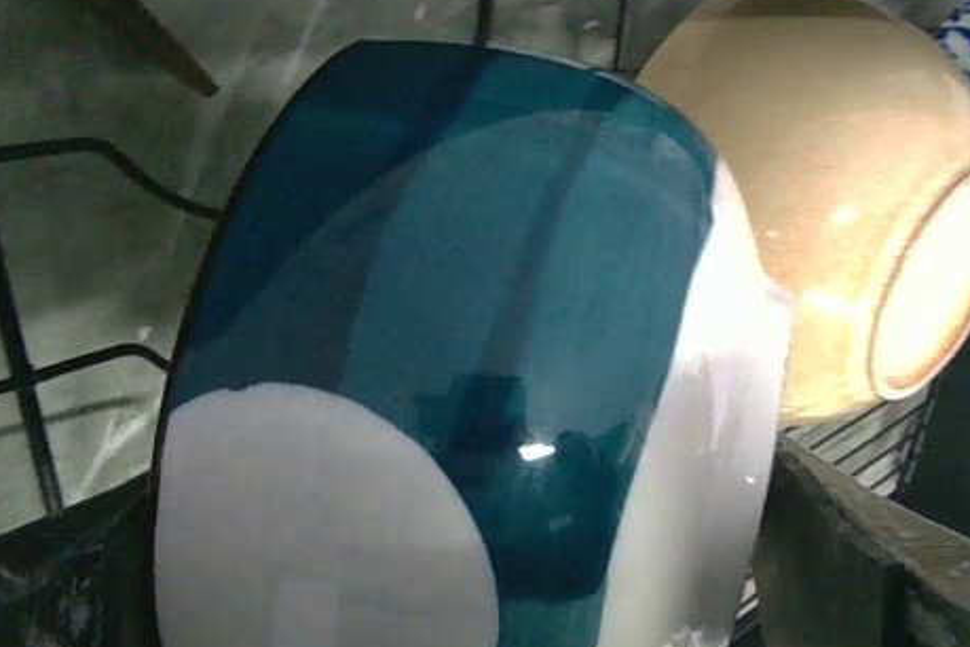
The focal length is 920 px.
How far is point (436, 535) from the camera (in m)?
0.088
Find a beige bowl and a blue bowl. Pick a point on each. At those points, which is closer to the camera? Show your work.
Beige bowl: pixel (827, 96), depth: about 18.7 cm
Blue bowl: pixel (472, 419), depth: about 8.8 cm
Depths: 8.8 < 18.7
Closer to the camera: blue bowl
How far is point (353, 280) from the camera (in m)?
0.091
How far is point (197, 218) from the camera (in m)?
0.176
